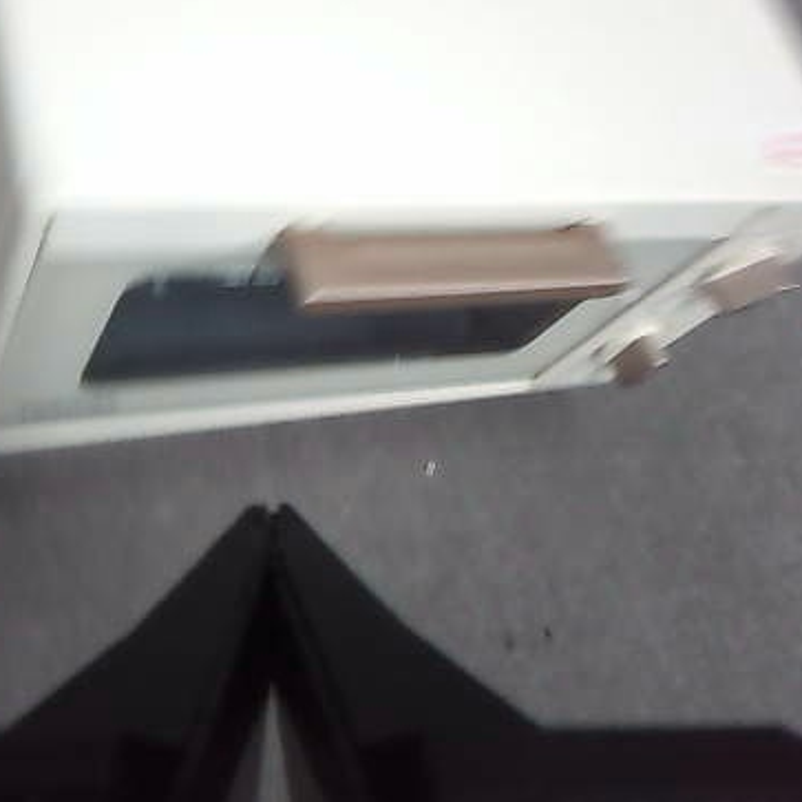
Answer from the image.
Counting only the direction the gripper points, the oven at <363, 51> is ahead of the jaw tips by 0.25 m.
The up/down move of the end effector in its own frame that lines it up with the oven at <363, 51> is 0.04 m up.
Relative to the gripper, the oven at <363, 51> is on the right.
